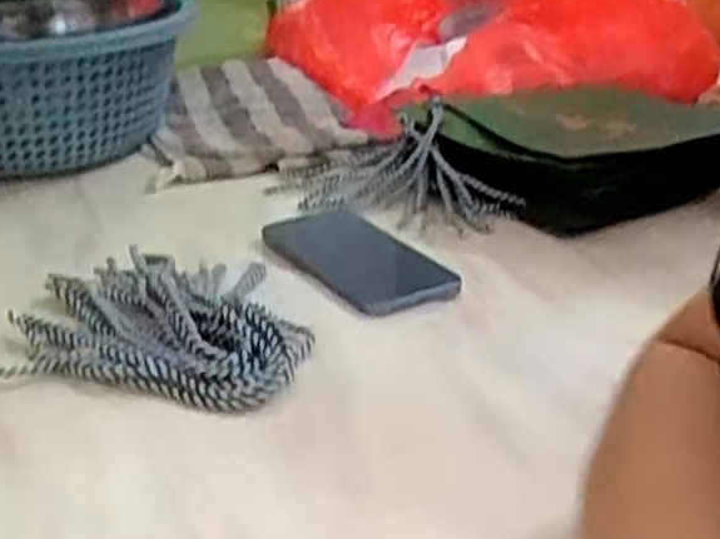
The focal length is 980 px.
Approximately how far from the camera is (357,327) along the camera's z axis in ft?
1.834

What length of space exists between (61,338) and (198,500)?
0.506 feet

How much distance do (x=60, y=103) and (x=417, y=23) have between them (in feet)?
1.428

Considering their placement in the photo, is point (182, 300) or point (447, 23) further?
point (447, 23)

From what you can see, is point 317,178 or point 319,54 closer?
point 317,178

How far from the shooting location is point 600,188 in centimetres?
70.4

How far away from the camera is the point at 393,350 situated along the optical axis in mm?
546

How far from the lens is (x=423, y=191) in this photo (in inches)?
29.10

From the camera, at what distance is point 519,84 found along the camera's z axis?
92.5 centimetres

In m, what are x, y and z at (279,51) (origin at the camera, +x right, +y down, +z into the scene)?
(-0.082, -0.223, 0.998)

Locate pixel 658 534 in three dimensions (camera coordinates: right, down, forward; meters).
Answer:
(0.083, 0.074, 0.274)

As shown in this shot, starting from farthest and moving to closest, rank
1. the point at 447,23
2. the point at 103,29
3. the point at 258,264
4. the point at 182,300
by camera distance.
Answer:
1. the point at 447,23
2. the point at 103,29
3. the point at 258,264
4. the point at 182,300

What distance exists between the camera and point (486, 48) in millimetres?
976

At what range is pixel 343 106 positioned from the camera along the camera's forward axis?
900 mm

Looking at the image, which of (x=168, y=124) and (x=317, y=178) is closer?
(x=317, y=178)

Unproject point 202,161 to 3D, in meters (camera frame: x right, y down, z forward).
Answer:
(-0.130, -0.088, 0.803)

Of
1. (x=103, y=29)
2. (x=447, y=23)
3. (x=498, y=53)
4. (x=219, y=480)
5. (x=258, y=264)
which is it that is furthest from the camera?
(x=447, y=23)

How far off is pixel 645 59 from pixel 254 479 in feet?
2.181

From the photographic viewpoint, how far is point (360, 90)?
36.59 inches

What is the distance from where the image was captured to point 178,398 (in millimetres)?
485

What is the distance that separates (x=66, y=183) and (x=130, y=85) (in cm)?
9.4

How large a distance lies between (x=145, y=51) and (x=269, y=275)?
266 millimetres

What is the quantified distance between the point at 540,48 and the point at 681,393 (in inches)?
27.86
